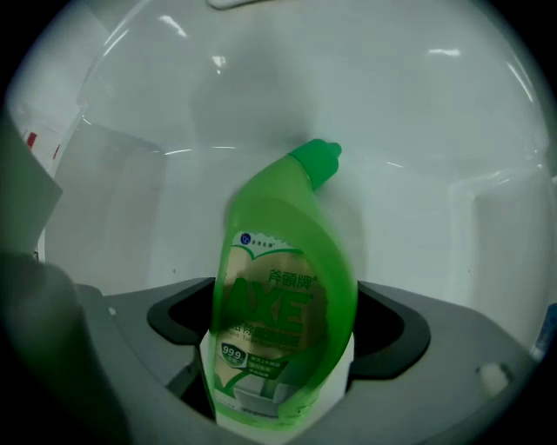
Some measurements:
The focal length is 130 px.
How far away does pixel column 196, row 281 sit from the point where this was shot (centimeters)?
The camera is 8.1 cm from pixel column 196, row 281.

Give me the depth of the bottle at column 284, row 287. In centimeters, please.
The depth is 6.7 cm.

Which is farther from the spot the photo was taken from, pixel column 242, row 325 or pixel column 200, row 269?
Pixel column 200, row 269 sits farther back.

